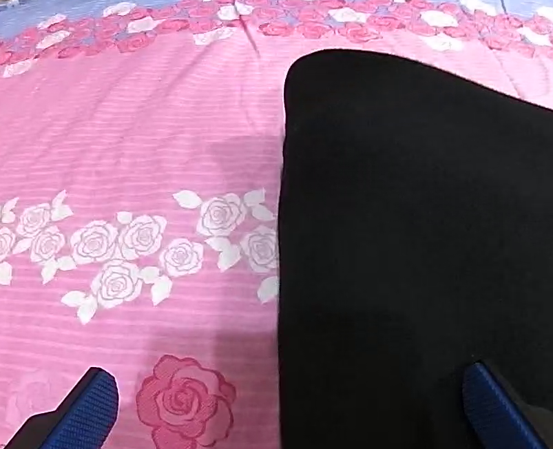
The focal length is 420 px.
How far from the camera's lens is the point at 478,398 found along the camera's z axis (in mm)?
97

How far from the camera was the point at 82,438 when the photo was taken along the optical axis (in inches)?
3.39

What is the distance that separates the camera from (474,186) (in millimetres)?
137

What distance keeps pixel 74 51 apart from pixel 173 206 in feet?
0.787

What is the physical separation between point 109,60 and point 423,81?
258 millimetres

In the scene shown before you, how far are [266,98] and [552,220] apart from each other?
18.3cm

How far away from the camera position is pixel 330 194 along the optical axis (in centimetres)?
14.8

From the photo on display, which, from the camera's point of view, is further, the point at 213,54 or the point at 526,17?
the point at 526,17

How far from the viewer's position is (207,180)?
211mm

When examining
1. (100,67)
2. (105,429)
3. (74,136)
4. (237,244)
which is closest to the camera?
(105,429)

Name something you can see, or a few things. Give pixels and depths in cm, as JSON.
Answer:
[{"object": "pink rose-print bedspread", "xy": [83, 181], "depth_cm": 21.8}]

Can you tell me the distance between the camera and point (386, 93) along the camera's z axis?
16.3cm

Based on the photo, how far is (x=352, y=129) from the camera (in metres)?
0.156

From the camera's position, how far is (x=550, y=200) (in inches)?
5.25

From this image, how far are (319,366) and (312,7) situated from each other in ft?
1.117

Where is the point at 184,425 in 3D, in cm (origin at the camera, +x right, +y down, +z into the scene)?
(-3.3, 7.0, 13.5)

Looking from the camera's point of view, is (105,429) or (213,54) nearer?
(105,429)

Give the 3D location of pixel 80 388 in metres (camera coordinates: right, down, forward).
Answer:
(-0.050, 0.041, 0.094)
